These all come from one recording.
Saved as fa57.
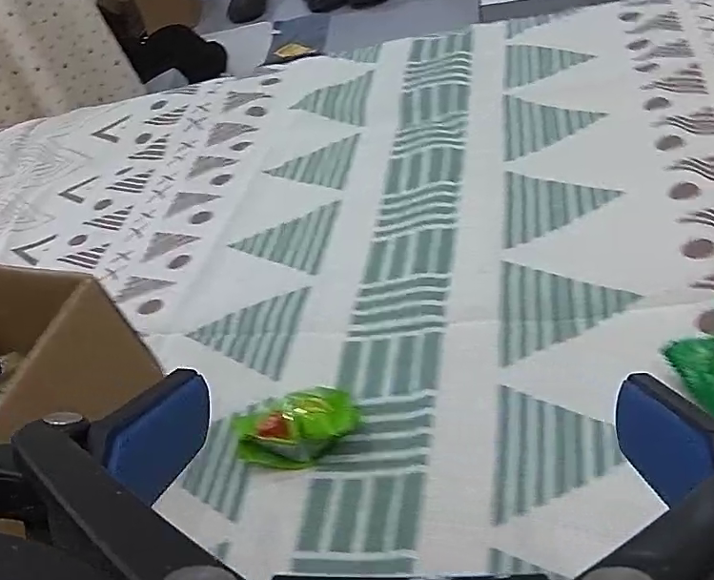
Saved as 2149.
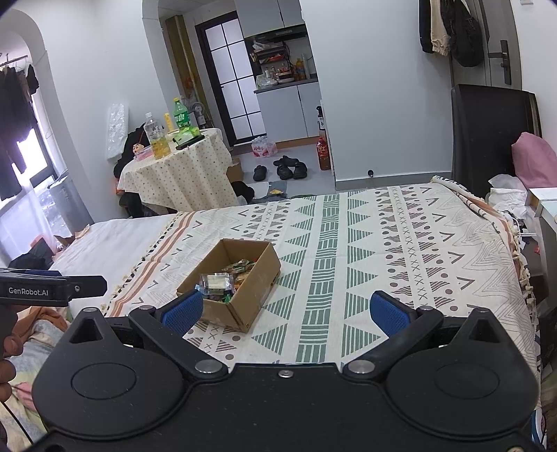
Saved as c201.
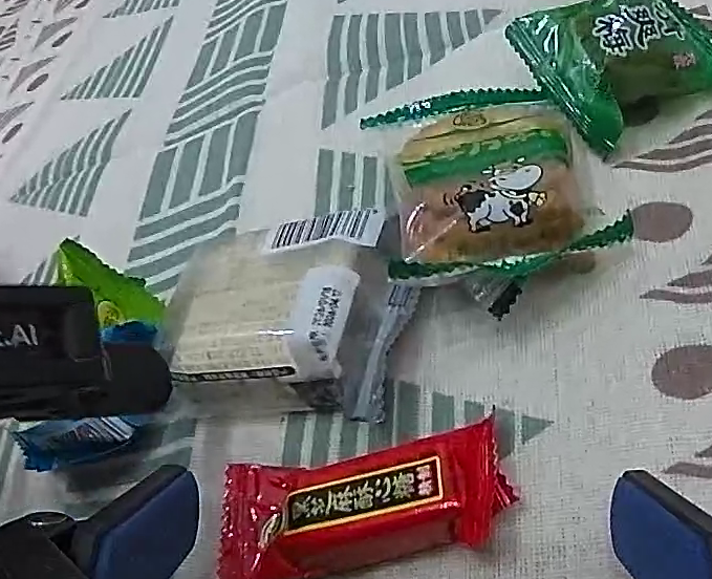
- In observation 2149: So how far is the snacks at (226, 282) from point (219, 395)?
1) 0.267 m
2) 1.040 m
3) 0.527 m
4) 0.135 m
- 3
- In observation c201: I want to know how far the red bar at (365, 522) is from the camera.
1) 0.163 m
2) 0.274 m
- 1
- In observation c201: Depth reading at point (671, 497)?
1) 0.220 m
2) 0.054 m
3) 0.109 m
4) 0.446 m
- 3
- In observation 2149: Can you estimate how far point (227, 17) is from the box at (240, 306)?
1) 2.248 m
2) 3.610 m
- 2
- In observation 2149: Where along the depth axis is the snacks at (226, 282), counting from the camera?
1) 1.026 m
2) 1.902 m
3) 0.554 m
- 3
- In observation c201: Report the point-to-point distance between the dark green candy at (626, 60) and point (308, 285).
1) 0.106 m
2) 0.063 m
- 1
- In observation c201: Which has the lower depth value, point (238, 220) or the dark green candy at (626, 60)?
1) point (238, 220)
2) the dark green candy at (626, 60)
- 2
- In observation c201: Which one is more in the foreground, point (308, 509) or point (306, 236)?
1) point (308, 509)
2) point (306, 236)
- 1
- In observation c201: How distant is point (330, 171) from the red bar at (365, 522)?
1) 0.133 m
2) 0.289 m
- 1
